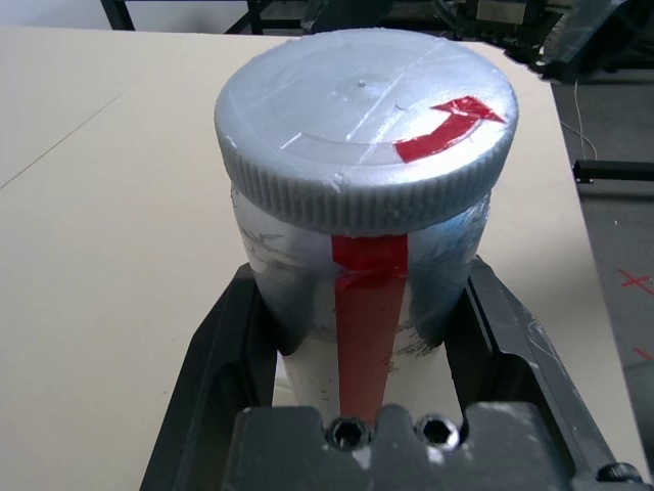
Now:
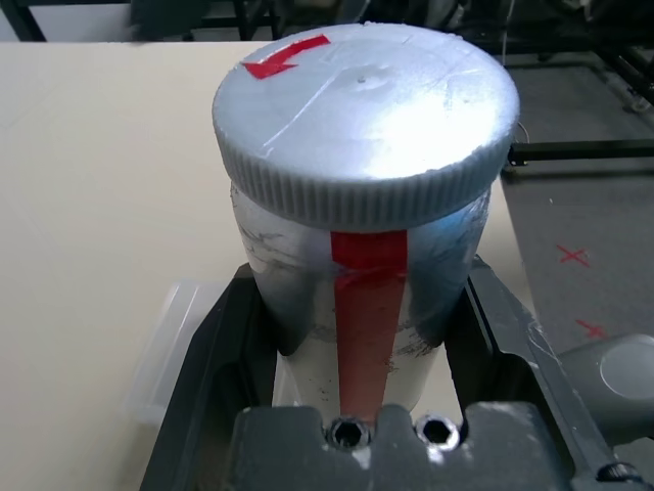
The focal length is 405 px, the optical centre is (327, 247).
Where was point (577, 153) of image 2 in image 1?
[650, 175]
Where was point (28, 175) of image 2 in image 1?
[120, 140]
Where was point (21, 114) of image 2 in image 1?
[116, 87]
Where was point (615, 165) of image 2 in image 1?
out of view
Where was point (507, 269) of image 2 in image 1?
[579, 267]
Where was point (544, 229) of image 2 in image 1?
[604, 251]
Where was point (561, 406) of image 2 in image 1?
on the gripper
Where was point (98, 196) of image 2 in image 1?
[181, 164]
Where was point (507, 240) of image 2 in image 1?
[580, 239]
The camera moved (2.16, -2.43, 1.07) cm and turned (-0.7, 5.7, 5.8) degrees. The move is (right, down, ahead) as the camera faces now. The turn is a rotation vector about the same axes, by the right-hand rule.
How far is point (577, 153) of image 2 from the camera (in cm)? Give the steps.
Same point in image 1: (650, 175)
Lens distortion: small
Corrected for the turn = (650, 175) rotated by (0.7, -5.7, -5.8) degrees = (581, 147)
Shift in y = 147 - 153 = -6 px, too small to triangulate
Depth by eye ≈ 133.2 cm
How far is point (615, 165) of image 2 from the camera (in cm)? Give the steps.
Same point in image 1: out of view, so can't triangulate
Depth by eye ≈ 148.1 cm
